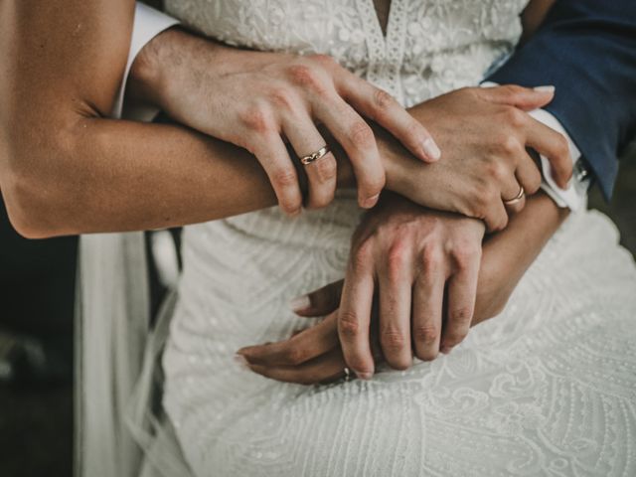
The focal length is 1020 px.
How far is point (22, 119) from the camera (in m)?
0.585
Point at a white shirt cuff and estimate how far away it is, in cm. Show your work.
Pixel: (548, 181)
Opposite edges: (494, 82), (578, 209)
Span in the image = sqrt((578 - 494)^2 + (209 - 82)^2) = 152 px
Physical span ≈ 9.5 cm
Distance = focal length * physical span / span in the image = 1020 * 9.5 / 152 = 63.8 cm
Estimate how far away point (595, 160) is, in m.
0.650
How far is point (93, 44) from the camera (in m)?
0.585
